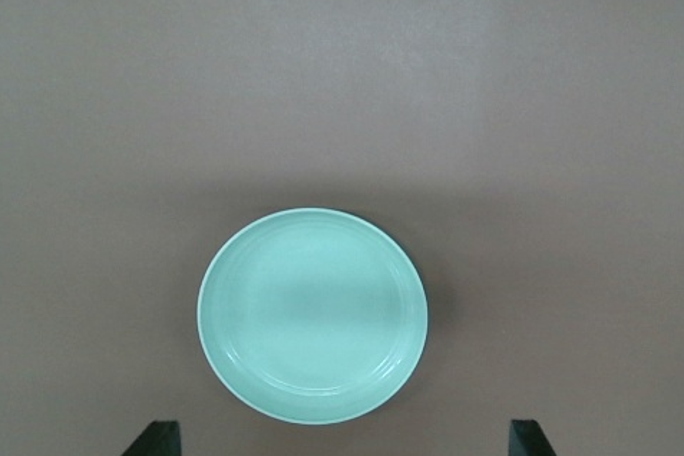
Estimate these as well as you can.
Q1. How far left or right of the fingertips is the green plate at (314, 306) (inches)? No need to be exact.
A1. left 2 inches

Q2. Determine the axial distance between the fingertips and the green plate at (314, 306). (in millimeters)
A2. 332 millimeters

